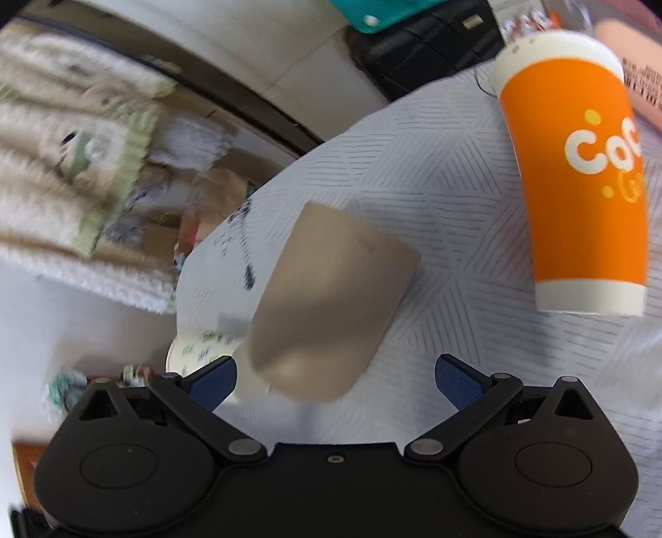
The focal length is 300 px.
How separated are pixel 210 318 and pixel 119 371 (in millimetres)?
1078

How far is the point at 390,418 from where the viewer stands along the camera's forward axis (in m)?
0.182

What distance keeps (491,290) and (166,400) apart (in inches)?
6.47

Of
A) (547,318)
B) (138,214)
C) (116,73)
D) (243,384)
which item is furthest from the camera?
(138,214)

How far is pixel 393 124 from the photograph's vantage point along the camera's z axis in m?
0.218

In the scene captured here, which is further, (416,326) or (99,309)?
(99,309)

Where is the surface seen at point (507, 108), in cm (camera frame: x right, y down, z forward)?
(9.1, -9.4, 12.1)

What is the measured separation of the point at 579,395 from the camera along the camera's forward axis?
6.6 cm

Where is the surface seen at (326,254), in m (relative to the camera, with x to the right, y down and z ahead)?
(-0.003, -0.016, 0.142)

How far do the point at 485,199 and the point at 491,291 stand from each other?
5.7 cm

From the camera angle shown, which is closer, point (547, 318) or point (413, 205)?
point (547, 318)

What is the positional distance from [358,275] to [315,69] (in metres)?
0.799

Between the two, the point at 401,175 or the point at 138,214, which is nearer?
the point at 401,175

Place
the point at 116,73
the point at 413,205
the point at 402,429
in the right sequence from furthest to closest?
1. the point at 116,73
2. the point at 413,205
3. the point at 402,429

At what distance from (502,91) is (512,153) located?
4.9cm

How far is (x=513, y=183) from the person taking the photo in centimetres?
15.8

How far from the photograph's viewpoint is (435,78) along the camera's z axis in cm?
54.2

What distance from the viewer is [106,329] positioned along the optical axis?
3.412 ft

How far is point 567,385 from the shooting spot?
0.073 meters

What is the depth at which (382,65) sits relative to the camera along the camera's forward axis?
0.516m

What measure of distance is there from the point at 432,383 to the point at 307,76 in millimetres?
837

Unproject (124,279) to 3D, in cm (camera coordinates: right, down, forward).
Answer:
(-56.6, -2.8, 69.6)

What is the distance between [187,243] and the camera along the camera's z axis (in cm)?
96.5
